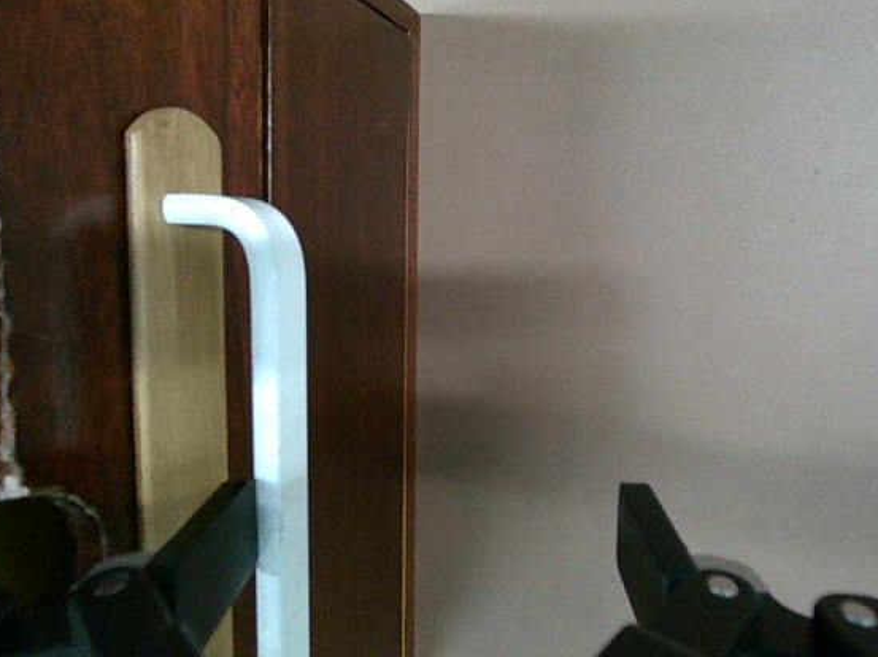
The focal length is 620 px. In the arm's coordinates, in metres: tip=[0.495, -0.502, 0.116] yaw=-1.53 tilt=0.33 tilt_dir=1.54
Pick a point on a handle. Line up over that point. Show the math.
Handle: at (280, 403)
Going straight down, the gripper lands at: (543, 399)
Gap right in the image ≈ -0.026 m
Gap up in the image ≈ 0.037 m
Image right, in the arm's axes = (cos(yaw), sin(yaw)) = (cos(-1.53), sin(-1.53)) = (0.041, -0.999)
Image up, in the arm's axes = (-sin(yaw), cos(yaw)) = (0.999, 0.041)
Move = gap right × image right + gap up × image up = -0.026 × (0.041, -0.999) + 0.037 × (0.999, 0.041) = (0.036, 0.027) m
Target = tip + move = (0.495, -0.502) + (0.036, 0.027) = (0.531, -0.475) m
Length of the move = √(0.036² + 0.027²) = 0.045 m
Lined up to begin with (within 0.02 m)? 0.045 ≥ 0.02, so no
